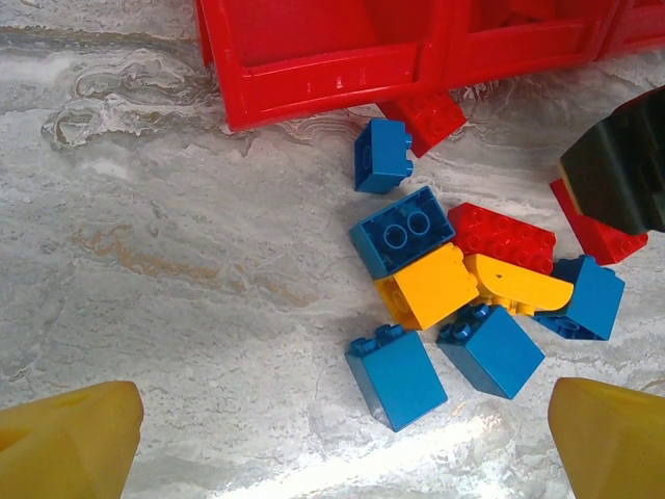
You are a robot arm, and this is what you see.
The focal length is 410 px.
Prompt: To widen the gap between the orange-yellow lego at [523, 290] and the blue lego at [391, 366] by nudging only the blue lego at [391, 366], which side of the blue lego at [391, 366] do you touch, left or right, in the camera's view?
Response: right

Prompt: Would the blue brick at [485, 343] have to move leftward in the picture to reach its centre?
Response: yes

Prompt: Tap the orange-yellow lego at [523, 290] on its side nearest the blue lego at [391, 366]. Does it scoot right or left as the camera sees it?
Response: right

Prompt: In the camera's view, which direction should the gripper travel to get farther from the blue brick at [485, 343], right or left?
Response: left

